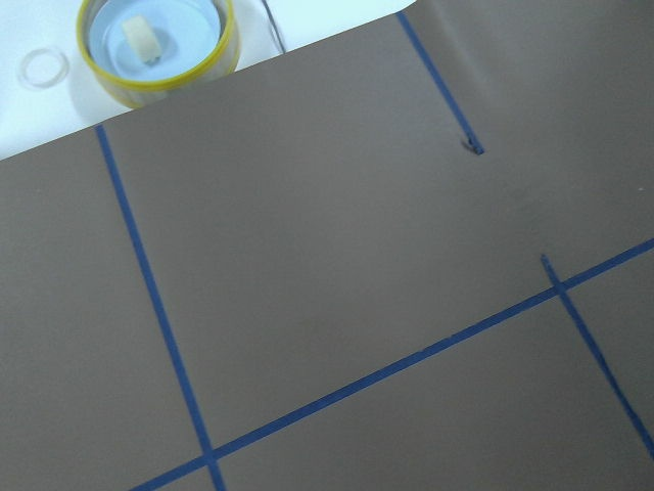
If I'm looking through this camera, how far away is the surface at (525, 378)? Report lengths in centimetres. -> Estimated at 45.2 centimetres.
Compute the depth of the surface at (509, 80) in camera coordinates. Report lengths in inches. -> I'd estimate 21.6 inches.
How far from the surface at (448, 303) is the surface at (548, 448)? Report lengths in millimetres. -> My estimate is 158 millimetres.
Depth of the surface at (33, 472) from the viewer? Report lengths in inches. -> I'd say 16.8 inches.
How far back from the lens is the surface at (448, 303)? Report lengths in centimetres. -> It's roughly 47.3 centimetres from the lens.
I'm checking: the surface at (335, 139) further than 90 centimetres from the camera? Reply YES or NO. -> NO
